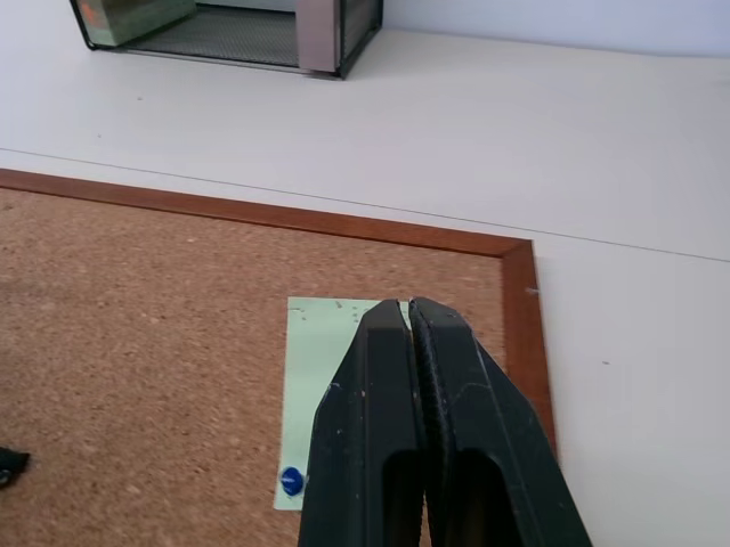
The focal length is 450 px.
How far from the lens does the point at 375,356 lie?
72 mm

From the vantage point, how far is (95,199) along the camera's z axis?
10.63 inches

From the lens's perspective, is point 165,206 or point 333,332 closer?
point 333,332

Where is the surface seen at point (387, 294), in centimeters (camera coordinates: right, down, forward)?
(1.3, 1.1, 22.2)

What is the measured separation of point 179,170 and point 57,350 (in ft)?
0.538

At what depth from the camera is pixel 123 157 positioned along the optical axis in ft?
1.073

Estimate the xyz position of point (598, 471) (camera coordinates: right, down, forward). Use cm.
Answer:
(9.1, 7.6, 17.0)

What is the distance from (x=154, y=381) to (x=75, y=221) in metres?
0.132

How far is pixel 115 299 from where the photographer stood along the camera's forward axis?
0.214m

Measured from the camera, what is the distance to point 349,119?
37.9cm

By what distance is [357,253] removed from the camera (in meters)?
0.243

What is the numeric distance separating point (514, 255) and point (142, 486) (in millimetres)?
200

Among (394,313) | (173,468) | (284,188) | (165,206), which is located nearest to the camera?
(394,313)

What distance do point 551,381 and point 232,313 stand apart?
0.487ft

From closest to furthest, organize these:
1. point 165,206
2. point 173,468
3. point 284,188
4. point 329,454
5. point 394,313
point 329,454
point 394,313
point 173,468
point 165,206
point 284,188

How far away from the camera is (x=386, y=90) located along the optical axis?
42.4cm

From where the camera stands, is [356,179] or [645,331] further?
[356,179]

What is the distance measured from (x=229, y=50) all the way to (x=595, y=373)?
1.558 ft

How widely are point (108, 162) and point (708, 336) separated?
1.269ft

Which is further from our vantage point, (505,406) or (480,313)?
(480,313)

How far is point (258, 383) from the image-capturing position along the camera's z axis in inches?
7.22

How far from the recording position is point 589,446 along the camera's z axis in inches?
6.98

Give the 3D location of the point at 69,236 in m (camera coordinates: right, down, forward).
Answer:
(-0.163, -0.020, 0.246)
